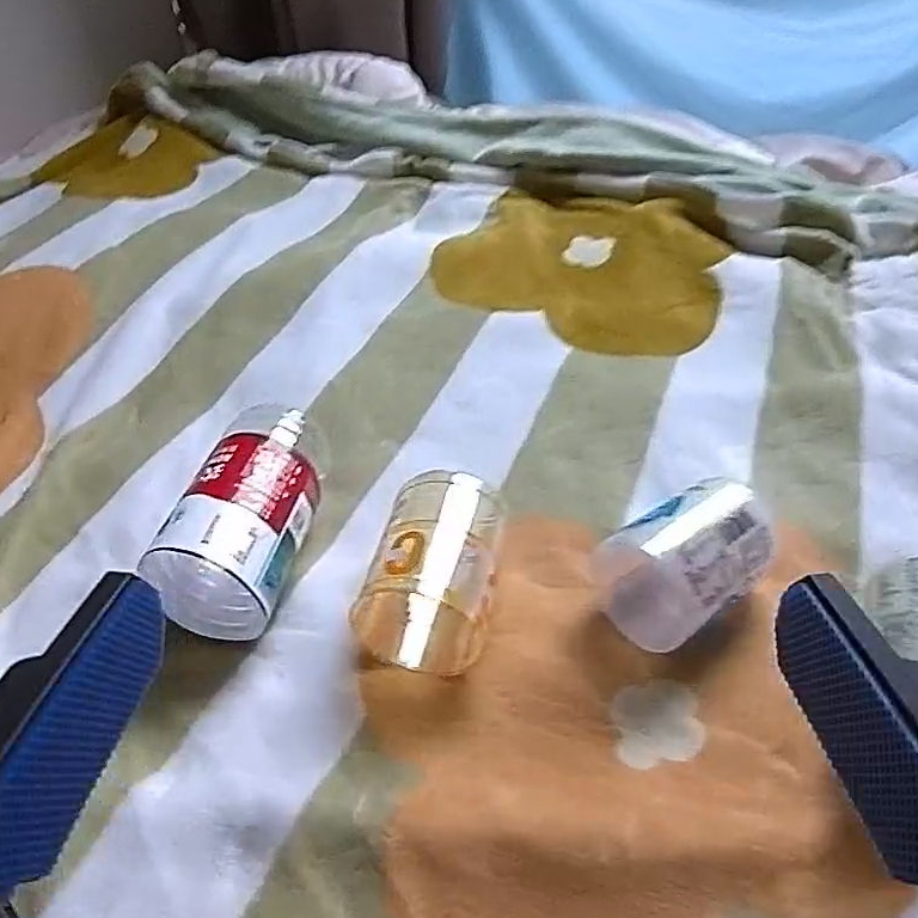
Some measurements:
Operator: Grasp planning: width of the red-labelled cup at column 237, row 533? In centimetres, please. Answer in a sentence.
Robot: The true width of the red-labelled cup at column 237, row 533 is 6.3 centimeters.
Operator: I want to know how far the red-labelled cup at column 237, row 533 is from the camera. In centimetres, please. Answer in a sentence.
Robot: Seen from the camera, the red-labelled cup at column 237, row 533 lies at a depth of 31.8 centimeters.
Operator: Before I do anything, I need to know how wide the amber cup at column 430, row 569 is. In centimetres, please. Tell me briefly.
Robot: The amber cup at column 430, row 569 measures 5.5 centimeters across.
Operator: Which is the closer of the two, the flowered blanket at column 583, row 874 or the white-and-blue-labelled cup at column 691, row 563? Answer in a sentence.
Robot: For the flowered blanket versus the white-and-blue-labelled cup at column 691, row 563, closer to the camera is the flowered blanket.
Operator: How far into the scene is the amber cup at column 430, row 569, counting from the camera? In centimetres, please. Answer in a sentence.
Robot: Along the camera's viewing axis, the amber cup at column 430, row 569 is 31.5 centimeters out.
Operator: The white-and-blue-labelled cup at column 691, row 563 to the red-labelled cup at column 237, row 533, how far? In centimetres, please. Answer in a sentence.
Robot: The distance of the white-and-blue-labelled cup at column 691, row 563 from the red-labelled cup at column 237, row 533 is about 20.4 centimeters.
